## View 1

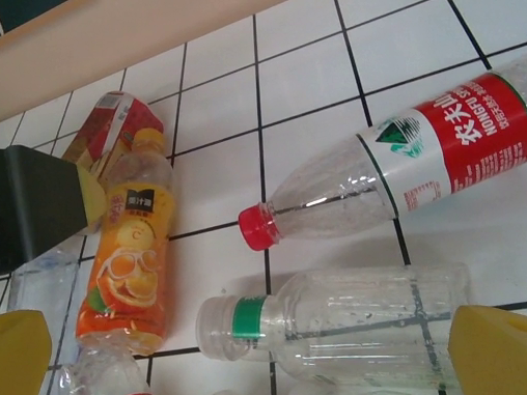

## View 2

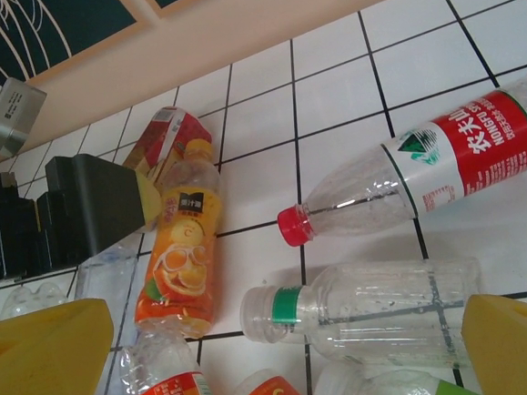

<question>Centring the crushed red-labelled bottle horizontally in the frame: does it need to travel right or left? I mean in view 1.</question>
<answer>left</answer>
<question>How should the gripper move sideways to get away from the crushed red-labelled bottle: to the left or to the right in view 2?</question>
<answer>left</answer>
